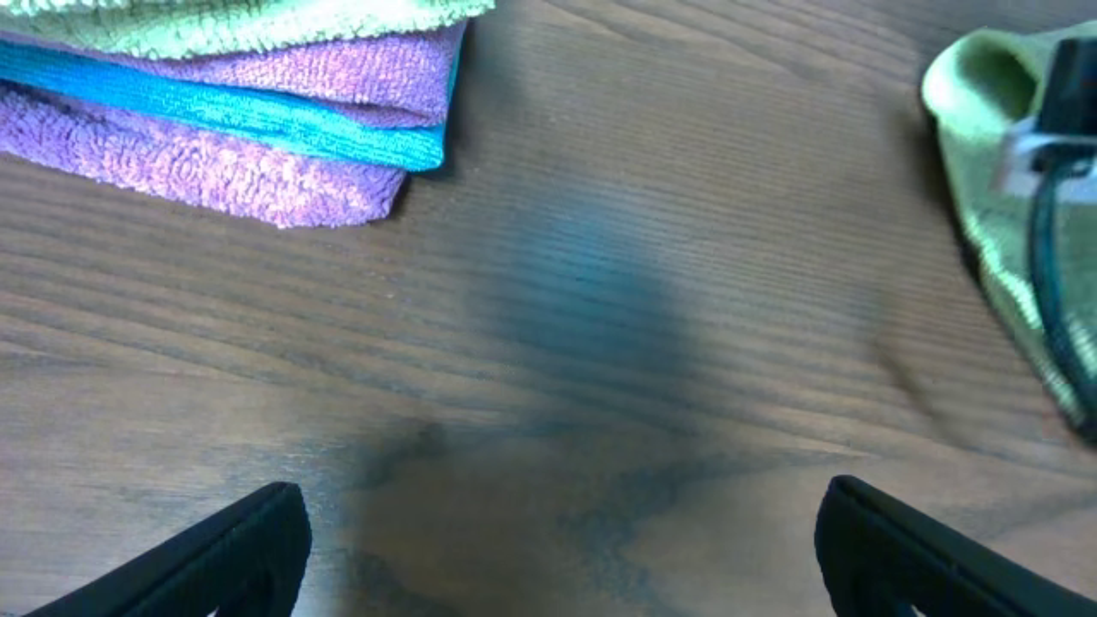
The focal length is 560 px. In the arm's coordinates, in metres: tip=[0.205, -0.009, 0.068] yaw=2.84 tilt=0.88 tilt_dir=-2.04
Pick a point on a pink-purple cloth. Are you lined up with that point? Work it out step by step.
Pink-purple cloth: at (383, 76)
Spot straight below the gripper: (496, 524)
Offset right in the image ≈ -0.042 m
Offset up in the image ≈ 0.106 m
Image right, in the arm's axes = (cos(yaw), sin(yaw)) = (cos(2.84), sin(2.84)) = (-0.955, 0.297)
Image up, in the arm's axes = (-sin(yaw), cos(yaw)) = (-0.297, -0.955)
Move = offset right × image right + offset up × image up = -0.042 × (-0.955, 0.297) + 0.106 × (-0.297, -0.955) = (0.009, -0.114) m
Goal = tip + move = (0.205, -0.009) + (0.009, -0.114) = (0.214, -0.123) m
Distance to move = √(0.009² + (-0.114)²) = 0.114 m
Lined up (within 0.02 m)? 0.114 ≥ 0.02, so no
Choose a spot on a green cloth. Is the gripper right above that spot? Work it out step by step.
Green cloth: at (180, 28)
Spot straight below the gripper: (496, 524)
Offset right in the image ≈ -0.086 m
Offset up in the image ≈ 0.102 m
Image right, in the arm's axes = (cos(yaw), sin(yaw)) = (cos(2.84), sin(2.84)) = (-0.955, 0.297)
Image up, in the arm's axes = (-sin(yaw), cos(yaw)) = (-0.297, -0.955)
Move = offset right × image right + offset up × image up = -0.086 × (-0.955, 0.297) + 0.102 × (-0.297, -0.955) = (0.052, -0.123) m
Goal = tip + move = (0.205, -0.009) + (0.052, -0.123) = (0.257, -0.132) m
Distance to move = √(0.052² + (-0.123)²) = 0.134 m
Lined up (within 0.02 m)? 0.134 ≥ 0.02, so no
